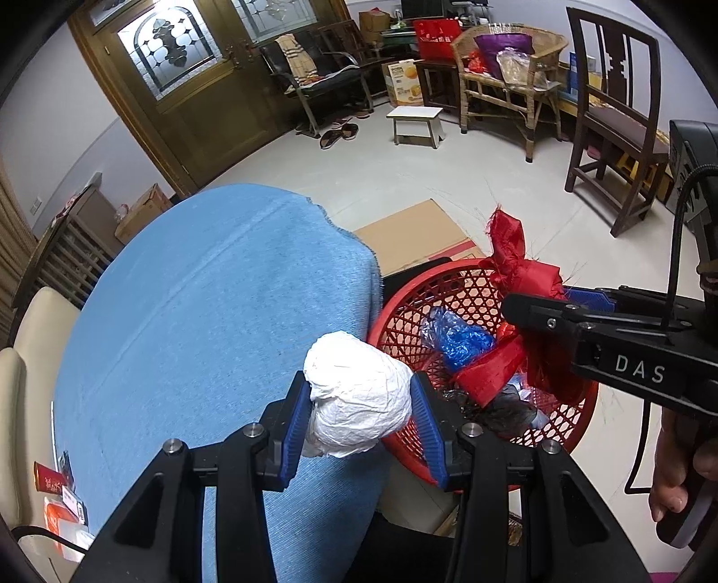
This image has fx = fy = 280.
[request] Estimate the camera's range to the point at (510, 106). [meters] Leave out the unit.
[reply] 0.981
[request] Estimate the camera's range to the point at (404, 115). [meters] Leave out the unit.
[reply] 1.278
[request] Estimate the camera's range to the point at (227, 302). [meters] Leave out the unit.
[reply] 0.285
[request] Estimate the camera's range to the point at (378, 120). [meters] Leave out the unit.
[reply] 1.764
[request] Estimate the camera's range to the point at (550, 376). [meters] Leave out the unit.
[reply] 0.123
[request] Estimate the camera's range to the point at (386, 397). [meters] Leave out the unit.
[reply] 0.105
